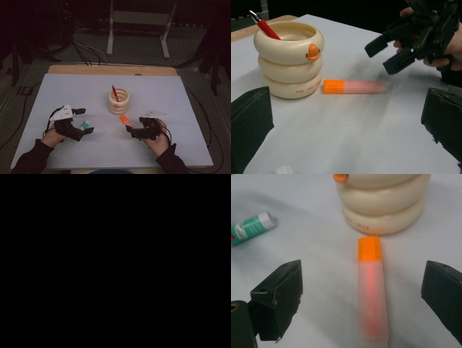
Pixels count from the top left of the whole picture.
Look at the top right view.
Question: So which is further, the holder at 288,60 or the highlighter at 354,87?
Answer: highlighter

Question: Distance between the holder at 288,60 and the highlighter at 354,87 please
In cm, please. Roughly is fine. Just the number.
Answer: 13

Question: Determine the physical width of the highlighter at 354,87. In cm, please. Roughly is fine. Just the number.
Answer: 2

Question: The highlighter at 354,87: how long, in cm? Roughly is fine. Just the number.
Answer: 11

